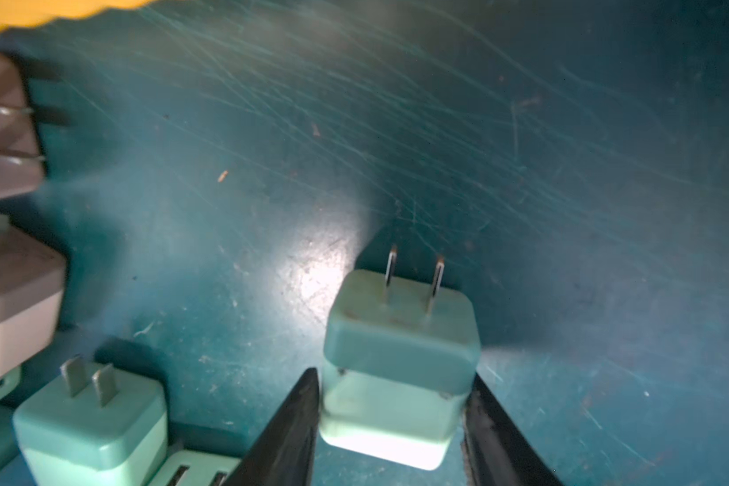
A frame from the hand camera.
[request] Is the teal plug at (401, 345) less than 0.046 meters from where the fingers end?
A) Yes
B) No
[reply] A
